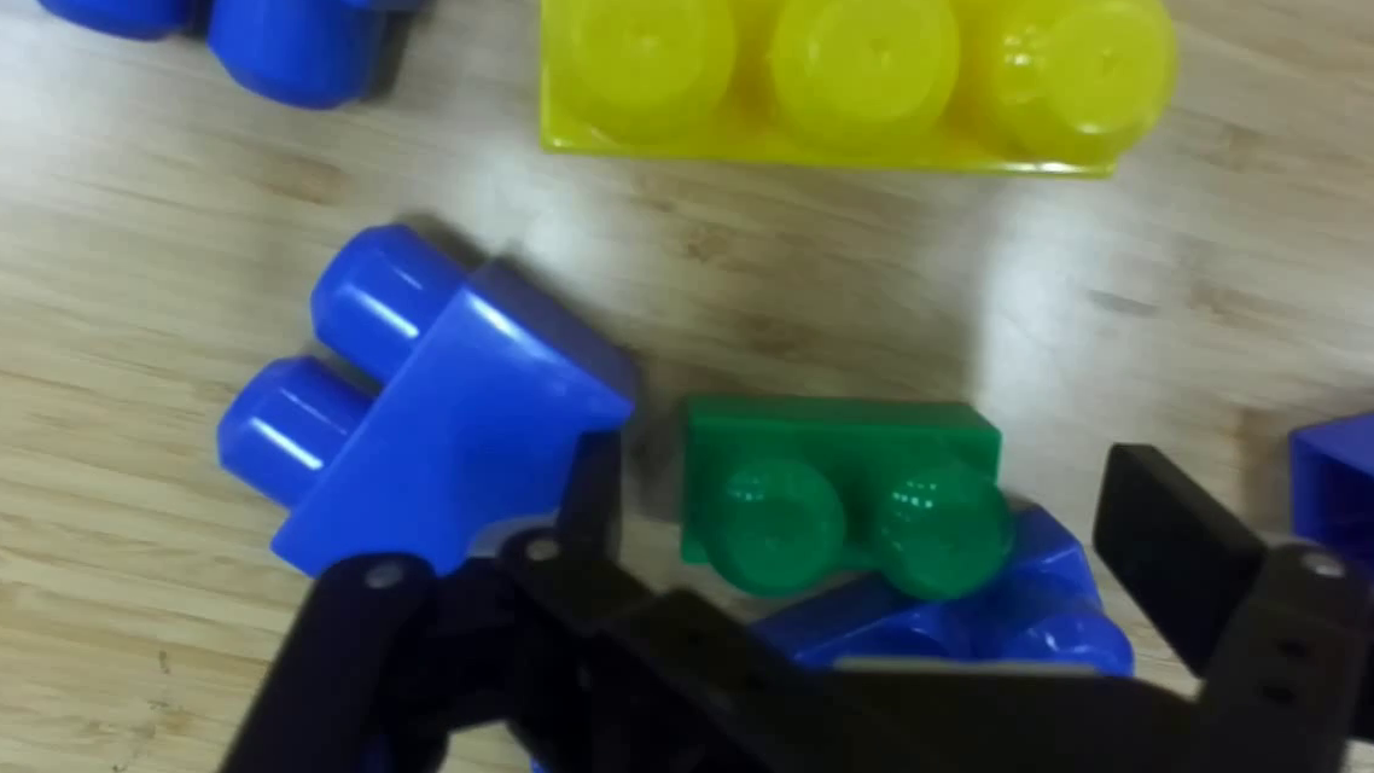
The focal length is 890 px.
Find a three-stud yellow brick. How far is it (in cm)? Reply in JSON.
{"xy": [865, 57], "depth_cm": 11.8}
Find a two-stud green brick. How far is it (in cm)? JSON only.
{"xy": [840, 443], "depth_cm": 16.9}
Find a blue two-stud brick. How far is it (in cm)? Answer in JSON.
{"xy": [454, 430], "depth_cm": 15.5}
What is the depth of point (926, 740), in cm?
8.4
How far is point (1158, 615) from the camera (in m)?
0.141
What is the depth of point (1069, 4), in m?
0.120
